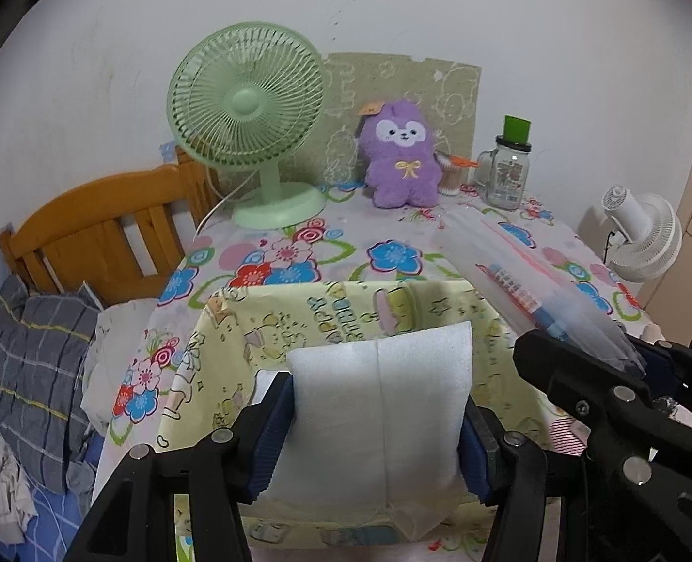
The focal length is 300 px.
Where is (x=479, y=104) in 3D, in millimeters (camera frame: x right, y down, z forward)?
(279, -388, 517)

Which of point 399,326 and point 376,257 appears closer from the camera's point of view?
point 399,326

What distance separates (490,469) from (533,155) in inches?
30.20

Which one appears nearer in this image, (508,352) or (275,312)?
(508,352)

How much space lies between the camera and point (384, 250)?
0.405 m

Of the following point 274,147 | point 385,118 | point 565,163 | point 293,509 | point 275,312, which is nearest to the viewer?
point 293,509

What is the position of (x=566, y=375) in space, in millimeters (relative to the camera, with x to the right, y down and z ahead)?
(66, 27, 68)

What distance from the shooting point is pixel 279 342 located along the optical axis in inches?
8.70

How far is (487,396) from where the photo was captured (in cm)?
16.2

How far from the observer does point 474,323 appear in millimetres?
196

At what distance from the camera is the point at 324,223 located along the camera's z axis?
476mm

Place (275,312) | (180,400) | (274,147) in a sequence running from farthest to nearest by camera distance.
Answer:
(274,147) → (275,312) → (180,400)

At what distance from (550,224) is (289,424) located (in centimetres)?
59.5

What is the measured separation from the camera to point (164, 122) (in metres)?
0.479

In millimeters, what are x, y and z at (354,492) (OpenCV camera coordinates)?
(2, 75, 86)

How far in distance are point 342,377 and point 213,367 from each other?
113 millimetres

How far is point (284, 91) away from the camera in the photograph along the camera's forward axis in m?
0.317

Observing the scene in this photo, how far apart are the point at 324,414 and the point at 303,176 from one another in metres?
0.582

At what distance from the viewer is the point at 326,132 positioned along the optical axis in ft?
1.814

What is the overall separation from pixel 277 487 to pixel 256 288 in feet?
0.439

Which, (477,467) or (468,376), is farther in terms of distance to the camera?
(468,376)

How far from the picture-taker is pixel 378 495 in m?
0.085

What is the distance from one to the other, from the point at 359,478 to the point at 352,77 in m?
0.611
